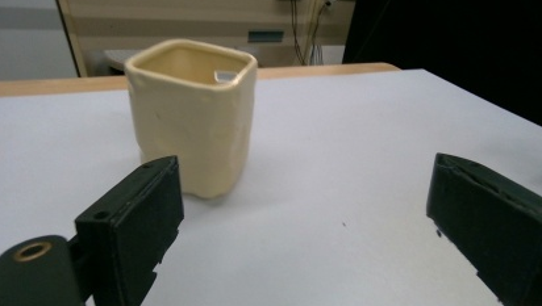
Query: What distance separates the cup @ <191, 114> from the camera? Round it.
Result: 20 centimeters
Query: Out of the spot at pixel <329, 55> and the spot at pixel <49, 75>, which is closer in?
Result: the spot at pixel <49, 75>
Query: am i right that the spot at pixel <212, 72> is further from camera than the spot at pixel <157, 126>
(Y/N)
Result: Y
Query: The spot at pixel <12, 57> and the spot at pixel <291, 19>: how much farther off is the second one? Round it.
Result: 42 centimeters
Query: Find the depth of the spot at pixel <405, 289>. Round it.
Result: 21 centimeters
Query: Estimate the real-world distance between the cup @ <191, 114> and the spot at pixel <405, 289>. Round it.
Result: 20 centimeters
Query: Give me the direct distance from the spot at pixel <291, 19> to the spot at pixel <157, 126>. Round it.
Result: 150 centimeters
Query: What's the spatial distance between the spot at pixel <49, 75> and the spot at pixel <329, 55>? Round it.
Result: 150 centimeters
